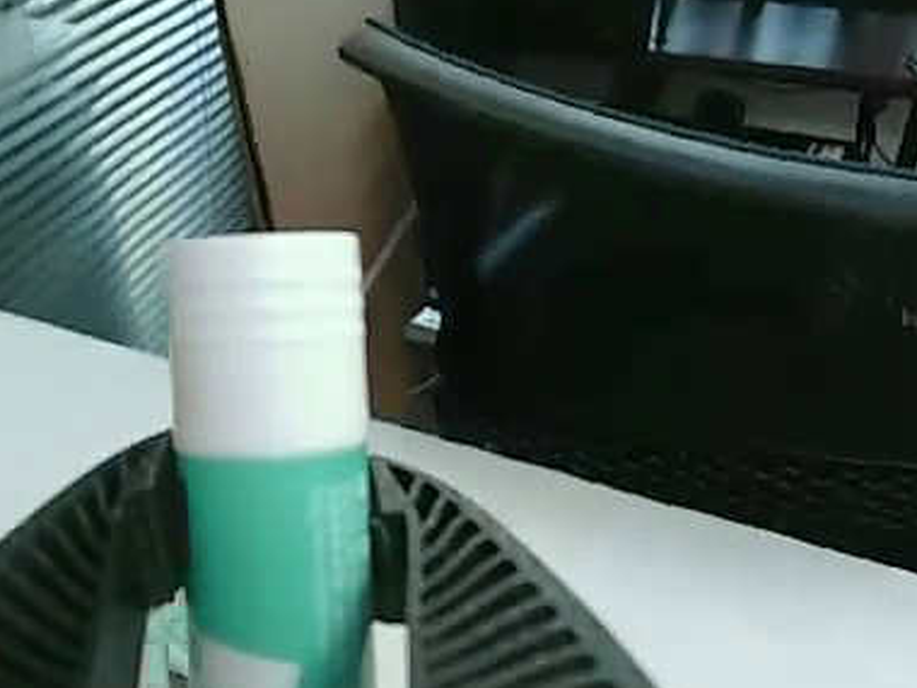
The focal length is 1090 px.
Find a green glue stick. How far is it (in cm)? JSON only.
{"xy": [273, 541], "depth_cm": 12.1}
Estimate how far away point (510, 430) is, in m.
0.818
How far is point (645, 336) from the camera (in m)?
0.670
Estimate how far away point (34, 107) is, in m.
1.029
